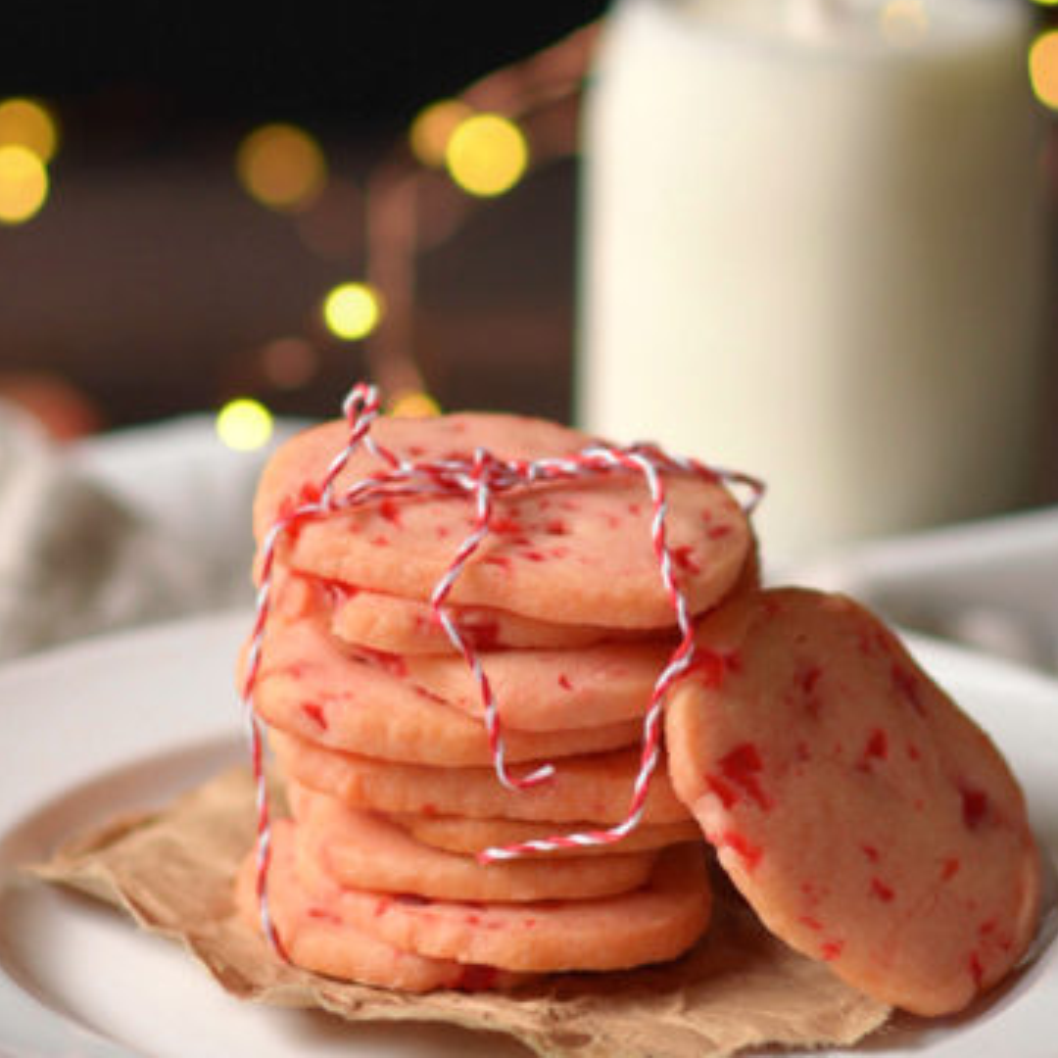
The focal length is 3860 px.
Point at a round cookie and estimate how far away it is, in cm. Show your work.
Location: (527, 524)
Edges: (257, 495), (745, 559)
Span in the image = sqrt((745 - 257)**2 + (559 - 495)**2) = 492 px
Actual span ~ 6.1 cm
Distance from the camera = focal length * actual span / span in the image = 3860 * 6.1 / 492 = 47.9 cm
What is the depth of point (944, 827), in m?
0.489
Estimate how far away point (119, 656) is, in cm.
56.9
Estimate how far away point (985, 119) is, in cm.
72.1
